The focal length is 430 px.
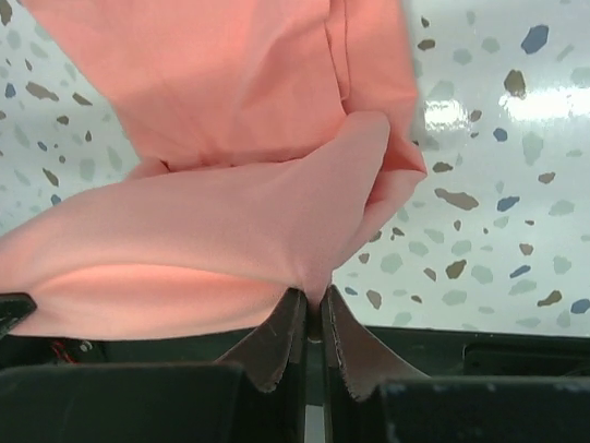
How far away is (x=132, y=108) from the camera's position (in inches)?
13.22

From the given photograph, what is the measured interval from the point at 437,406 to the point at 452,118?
0.273 meters

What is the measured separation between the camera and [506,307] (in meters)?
0.327

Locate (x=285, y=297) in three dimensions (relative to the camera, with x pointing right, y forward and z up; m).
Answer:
(-0.003, 0.128, -0.023)

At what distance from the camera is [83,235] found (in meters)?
0.213

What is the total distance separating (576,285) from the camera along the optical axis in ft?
0.984

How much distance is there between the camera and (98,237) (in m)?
0.206

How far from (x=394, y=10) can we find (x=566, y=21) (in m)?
0.095

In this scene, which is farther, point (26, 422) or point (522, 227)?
point (522, 227)

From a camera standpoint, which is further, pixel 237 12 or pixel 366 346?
pixel 237 12

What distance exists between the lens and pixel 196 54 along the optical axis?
0.986 ft

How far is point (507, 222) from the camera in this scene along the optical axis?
29.6 centimetres

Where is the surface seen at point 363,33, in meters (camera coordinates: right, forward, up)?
(0.042, 0.261, 0.113)

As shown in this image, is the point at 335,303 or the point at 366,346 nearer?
the point at 366,346

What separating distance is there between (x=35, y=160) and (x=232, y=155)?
215 millimetres

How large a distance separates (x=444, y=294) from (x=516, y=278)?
0.056 metres

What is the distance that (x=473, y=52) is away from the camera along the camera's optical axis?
0.254m

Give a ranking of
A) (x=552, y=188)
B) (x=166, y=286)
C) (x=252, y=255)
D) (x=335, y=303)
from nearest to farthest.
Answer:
1. (x=335, y=303)
2. (x=252, y=255)
3. (x=166, y=286)
4. (x=552, y=188)

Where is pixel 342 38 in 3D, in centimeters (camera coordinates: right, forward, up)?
(2.9, 26.4, 11.1)

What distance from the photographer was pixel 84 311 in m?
0.229

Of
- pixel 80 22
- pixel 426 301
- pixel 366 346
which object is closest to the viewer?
pixel 366 346

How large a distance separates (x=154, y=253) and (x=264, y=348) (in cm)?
11.0

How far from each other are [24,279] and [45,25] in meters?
0.188
